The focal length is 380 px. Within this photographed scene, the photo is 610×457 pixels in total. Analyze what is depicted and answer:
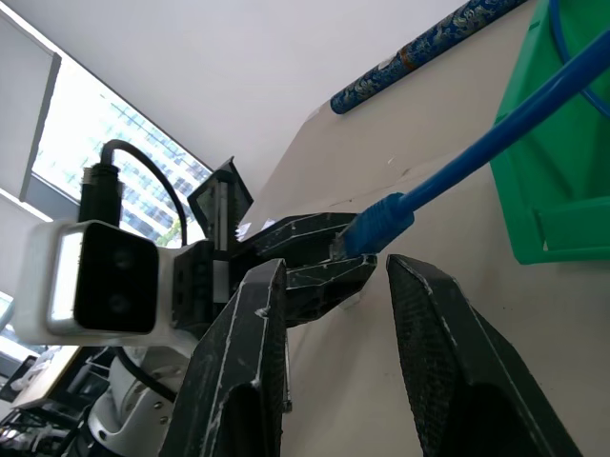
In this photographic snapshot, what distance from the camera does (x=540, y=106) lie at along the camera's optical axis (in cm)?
6.8

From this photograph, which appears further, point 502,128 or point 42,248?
point 42,248

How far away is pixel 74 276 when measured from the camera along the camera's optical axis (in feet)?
0.426

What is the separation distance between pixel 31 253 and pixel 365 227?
0.118 meters

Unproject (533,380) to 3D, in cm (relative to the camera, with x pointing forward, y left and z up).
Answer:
(6.0, -3.8, -2.5)

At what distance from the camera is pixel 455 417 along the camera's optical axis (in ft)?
0.202

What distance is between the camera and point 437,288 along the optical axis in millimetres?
74

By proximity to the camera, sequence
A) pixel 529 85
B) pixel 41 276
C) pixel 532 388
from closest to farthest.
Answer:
pixel 532 388 < pixel 41 276 < pixel 529 85

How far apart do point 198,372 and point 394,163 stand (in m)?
0.405

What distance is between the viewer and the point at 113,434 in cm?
22.4

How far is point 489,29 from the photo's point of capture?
0.481 metres

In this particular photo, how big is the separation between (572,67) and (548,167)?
0.151 metres

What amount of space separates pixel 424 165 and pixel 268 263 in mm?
326

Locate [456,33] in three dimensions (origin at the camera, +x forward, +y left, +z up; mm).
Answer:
(522, -217, 274)

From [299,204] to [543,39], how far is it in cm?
40.3

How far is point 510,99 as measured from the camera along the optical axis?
0.186 meters

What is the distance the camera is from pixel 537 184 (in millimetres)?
184

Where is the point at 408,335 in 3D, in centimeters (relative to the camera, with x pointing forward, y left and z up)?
(8.3, -2.4, -2.4)

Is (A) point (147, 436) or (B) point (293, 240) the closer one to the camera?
(B) point (293, 240)

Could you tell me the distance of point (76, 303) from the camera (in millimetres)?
128

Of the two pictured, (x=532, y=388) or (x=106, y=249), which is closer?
(x=532, y=388)

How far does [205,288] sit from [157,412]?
11.1 centimetres

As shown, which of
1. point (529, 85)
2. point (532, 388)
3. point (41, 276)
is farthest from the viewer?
point (529, 85)
